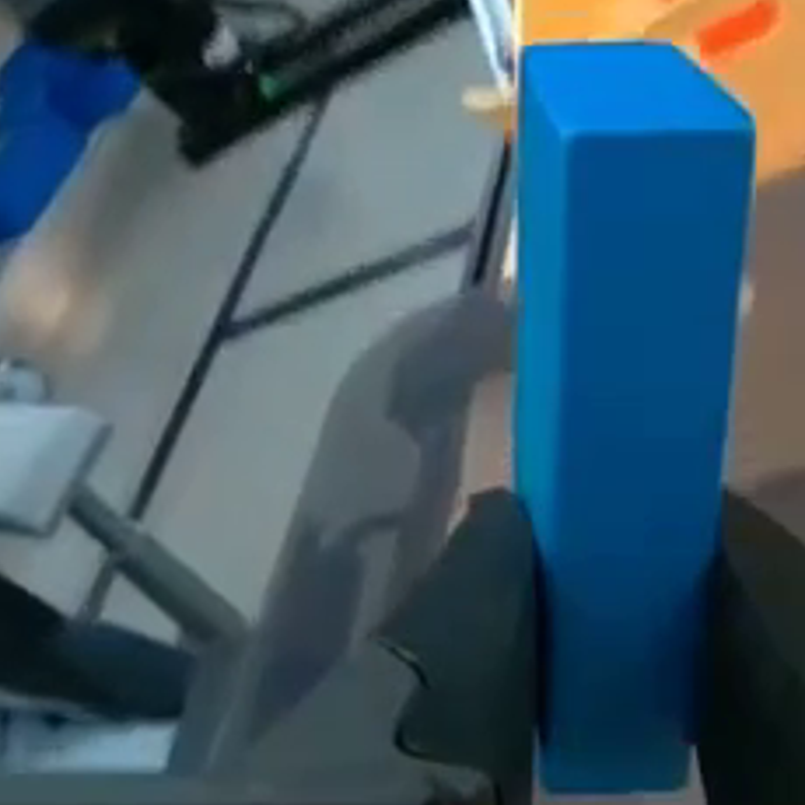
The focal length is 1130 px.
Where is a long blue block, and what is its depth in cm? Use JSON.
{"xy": [635, 134], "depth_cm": 7.6}
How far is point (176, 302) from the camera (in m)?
2.88
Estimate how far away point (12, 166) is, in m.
3.37
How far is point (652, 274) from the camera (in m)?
0.08
